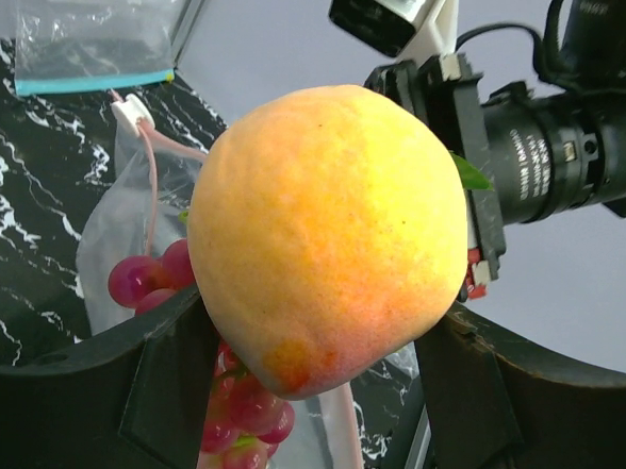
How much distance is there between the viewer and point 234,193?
94mm

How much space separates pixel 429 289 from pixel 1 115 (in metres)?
0.545

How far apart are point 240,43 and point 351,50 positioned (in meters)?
0.209

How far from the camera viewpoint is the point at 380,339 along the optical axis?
0.093 metres

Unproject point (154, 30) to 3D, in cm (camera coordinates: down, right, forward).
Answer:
(-31.1, -24.0, 63.4)

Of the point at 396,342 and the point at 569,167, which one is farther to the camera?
the point at 569,167

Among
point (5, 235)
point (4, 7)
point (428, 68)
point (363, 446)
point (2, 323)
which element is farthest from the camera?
point (4, 7)

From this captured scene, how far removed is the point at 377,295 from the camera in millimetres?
88

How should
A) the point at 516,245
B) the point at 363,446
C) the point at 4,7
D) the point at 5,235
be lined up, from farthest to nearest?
the point at 516,245 > the point at 4,7 > the point at 363,446 > the point at 5,235

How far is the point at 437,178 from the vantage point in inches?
3.76

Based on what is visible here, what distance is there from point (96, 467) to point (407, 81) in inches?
6.10

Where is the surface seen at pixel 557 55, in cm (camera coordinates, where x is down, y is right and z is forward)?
(-7.9, 10.8, 18.0)

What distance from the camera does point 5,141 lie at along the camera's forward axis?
44.8 cm

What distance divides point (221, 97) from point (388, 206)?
76.4cm

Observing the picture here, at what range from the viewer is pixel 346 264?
86mm

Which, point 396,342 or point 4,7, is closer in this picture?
point 396,342

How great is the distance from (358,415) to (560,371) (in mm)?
464

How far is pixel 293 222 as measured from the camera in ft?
0.286

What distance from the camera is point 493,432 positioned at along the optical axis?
0.079m

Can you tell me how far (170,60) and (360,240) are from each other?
710mm

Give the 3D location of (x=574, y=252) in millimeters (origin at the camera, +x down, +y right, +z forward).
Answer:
(27, 385, 596)

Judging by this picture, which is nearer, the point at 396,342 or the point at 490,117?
the point at 396,342

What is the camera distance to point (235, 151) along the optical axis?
9.9cm
